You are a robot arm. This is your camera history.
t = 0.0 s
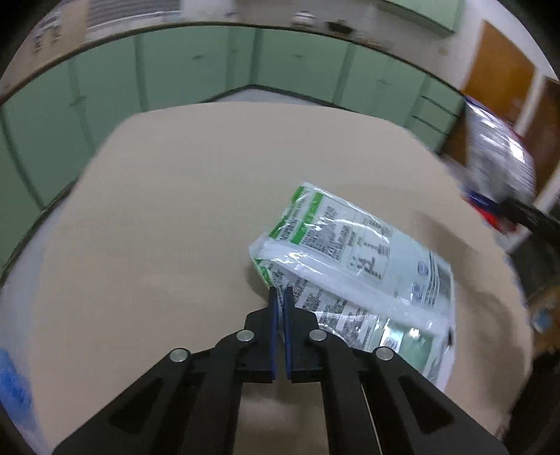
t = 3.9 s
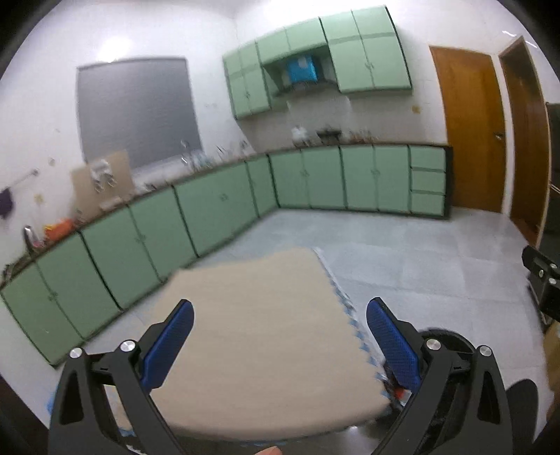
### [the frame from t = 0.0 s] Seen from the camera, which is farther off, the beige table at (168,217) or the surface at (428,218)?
surface at (428,218)

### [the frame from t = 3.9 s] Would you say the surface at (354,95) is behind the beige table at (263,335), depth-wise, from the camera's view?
yes

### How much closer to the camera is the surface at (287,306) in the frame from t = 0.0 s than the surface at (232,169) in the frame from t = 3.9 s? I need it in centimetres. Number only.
199.7

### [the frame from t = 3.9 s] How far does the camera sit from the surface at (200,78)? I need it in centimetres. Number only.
204.4

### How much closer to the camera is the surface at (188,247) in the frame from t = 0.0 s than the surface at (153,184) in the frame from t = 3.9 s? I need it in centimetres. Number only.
144.6

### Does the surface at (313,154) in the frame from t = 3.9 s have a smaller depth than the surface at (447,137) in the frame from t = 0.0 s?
no

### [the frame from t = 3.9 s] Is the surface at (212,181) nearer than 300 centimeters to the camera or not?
yes

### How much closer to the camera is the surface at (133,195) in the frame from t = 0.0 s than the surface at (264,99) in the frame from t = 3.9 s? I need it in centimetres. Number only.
212.4

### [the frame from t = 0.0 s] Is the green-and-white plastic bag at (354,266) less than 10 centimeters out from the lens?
no

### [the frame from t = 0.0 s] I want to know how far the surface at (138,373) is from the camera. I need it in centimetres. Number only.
8.3

